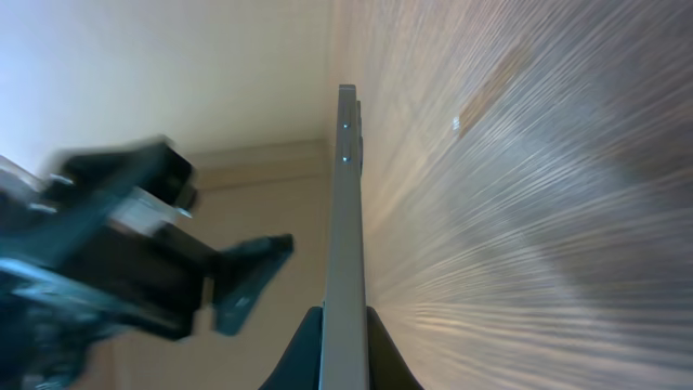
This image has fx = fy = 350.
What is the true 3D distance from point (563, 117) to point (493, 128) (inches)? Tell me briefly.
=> Point (493, 128) lies at a distance from point (563, 117) of about 2.2in.
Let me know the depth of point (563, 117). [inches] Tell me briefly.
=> The camera sees point (563, 117) at a depth of 6.5in.
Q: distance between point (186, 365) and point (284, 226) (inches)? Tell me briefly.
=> From point (186, 365) to point (284, 226) it is 15.8in.
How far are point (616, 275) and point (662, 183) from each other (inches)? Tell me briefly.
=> Between point (616, 275) and point (662, 183), the distance is 1.8in.
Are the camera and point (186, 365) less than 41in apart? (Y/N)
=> Y.
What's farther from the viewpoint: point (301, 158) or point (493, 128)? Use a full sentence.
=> When point (301, 158) and point (493, 128) are compared by camera distance, the farther is point (301, 158).
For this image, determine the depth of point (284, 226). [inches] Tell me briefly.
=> By my estimate, point (284, 226) is 37.4in from the camera.
